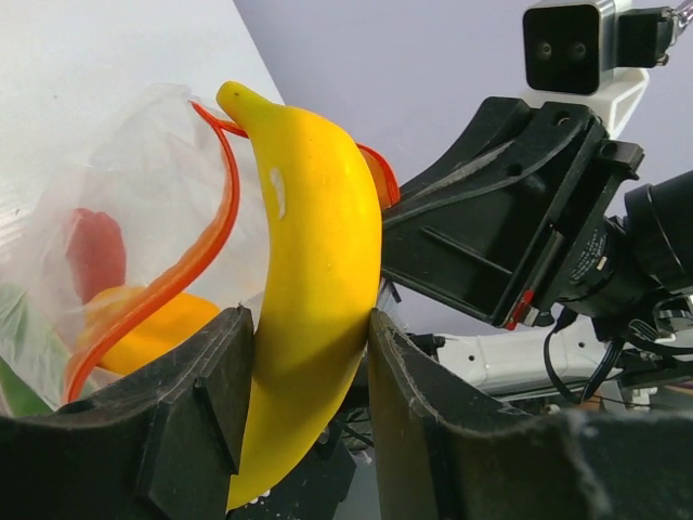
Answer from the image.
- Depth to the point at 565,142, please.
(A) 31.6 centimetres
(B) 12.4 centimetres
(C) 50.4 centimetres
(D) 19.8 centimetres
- (D) 19.8 centimetres
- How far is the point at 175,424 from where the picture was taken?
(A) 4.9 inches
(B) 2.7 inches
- (B) 2.7 inches
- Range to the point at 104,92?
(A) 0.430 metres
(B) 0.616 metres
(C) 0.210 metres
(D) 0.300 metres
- (A) 0.430 metres
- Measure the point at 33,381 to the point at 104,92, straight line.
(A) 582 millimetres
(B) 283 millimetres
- (B) 283 millimetres
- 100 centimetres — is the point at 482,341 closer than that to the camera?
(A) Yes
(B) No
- (A) Yes
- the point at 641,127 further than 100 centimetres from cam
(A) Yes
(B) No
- (B) No
